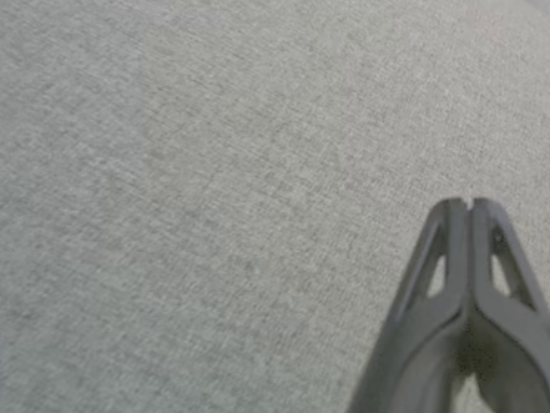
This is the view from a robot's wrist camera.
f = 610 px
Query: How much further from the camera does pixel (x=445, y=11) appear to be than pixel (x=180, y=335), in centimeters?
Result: 15.1
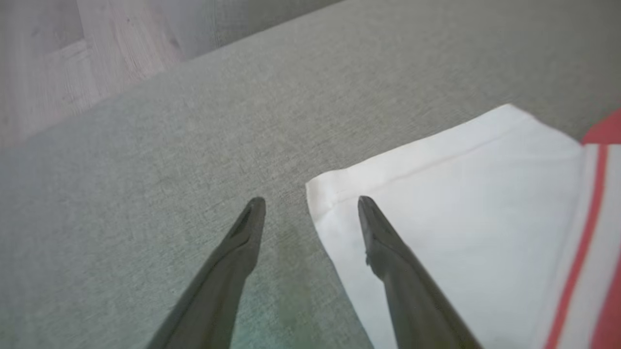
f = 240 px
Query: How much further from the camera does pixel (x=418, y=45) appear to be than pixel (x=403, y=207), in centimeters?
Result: 5.5
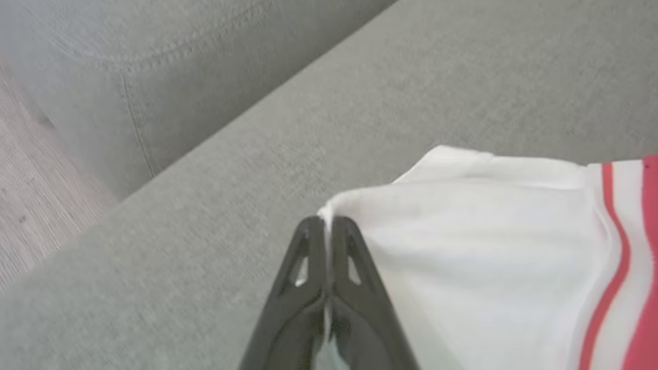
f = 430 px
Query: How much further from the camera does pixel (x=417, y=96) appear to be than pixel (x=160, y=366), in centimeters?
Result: 6.6
